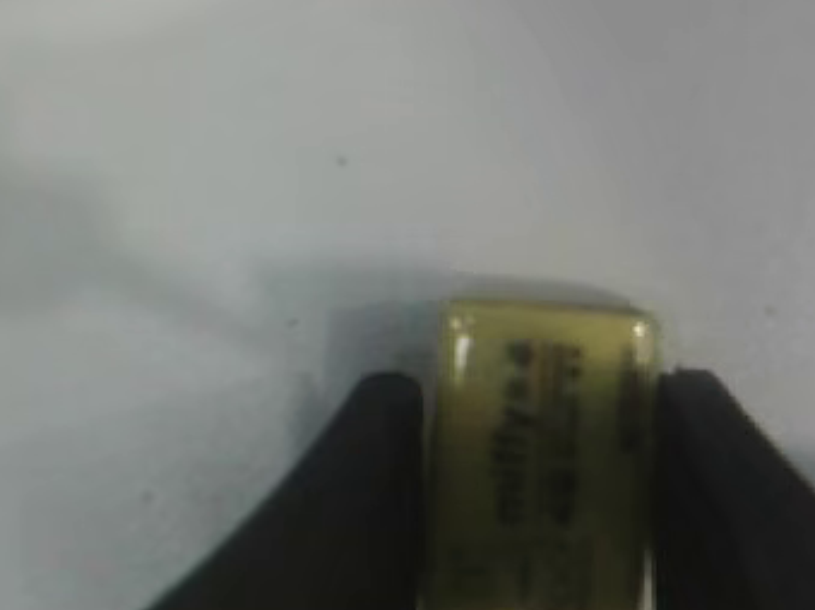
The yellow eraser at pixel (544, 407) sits 1 centimetre from the gripper's fingertips.
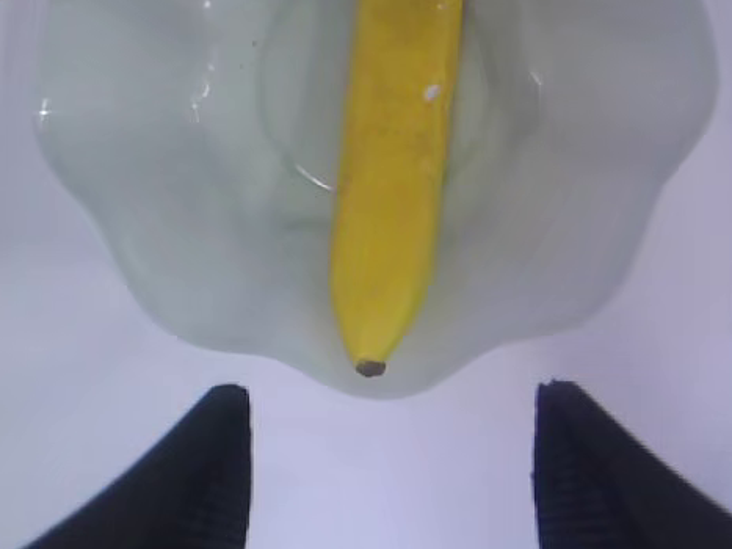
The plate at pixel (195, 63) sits 21 centimetres from the gripper's fingertips.
